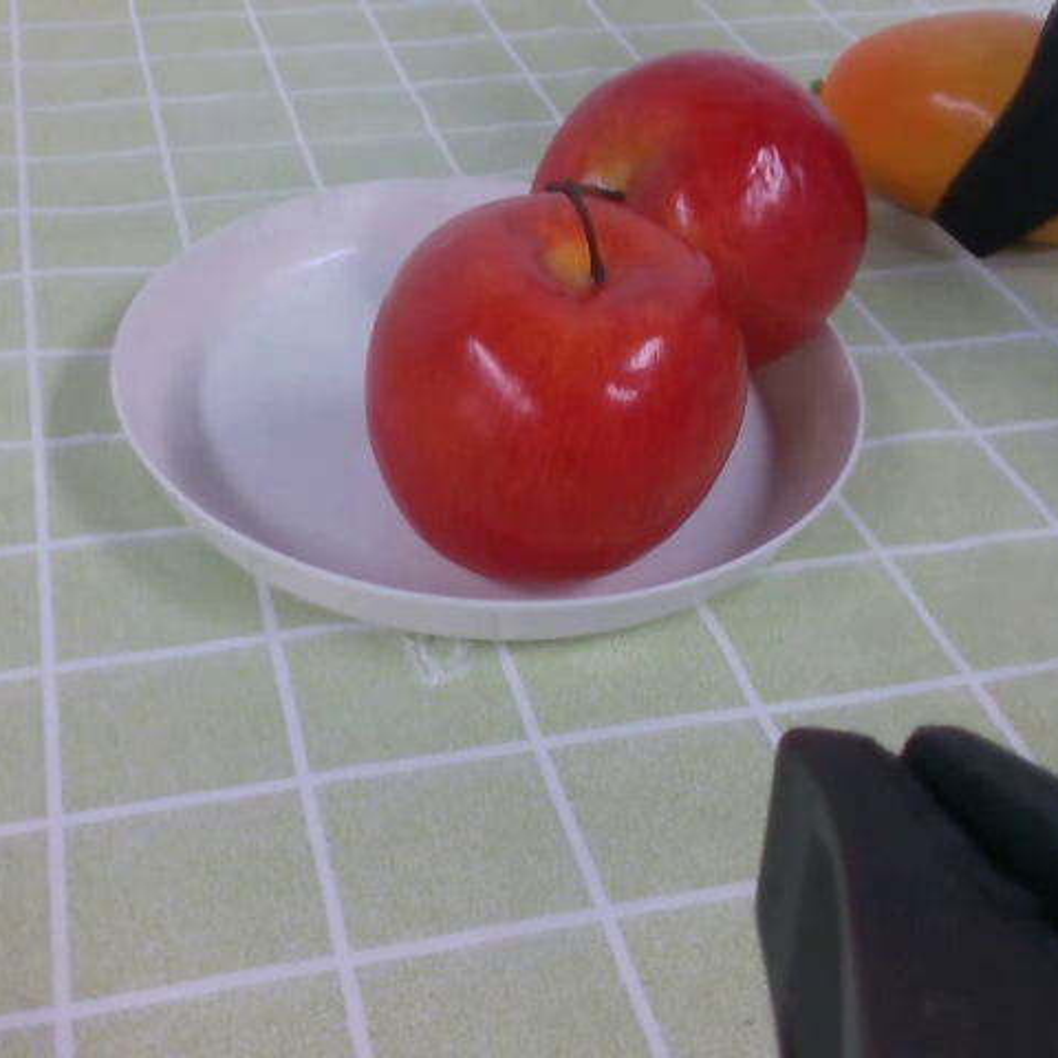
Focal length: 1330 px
1. What width must the gripper clear to close on the apple @ (558, 364)? (Unit: inches)
3 inches
2. Depth of the apple @ (558, 364) from the viewer? (Unit: inches)
10 inches
3. What is the direct line distance between the white plate @ (239, 347) and the apple @ (558, 364)? (Unit: inches)
5 inches
4. Tell me the distance from the camera to the white plate @ (239, 347). (Unit: inches)
14 inches
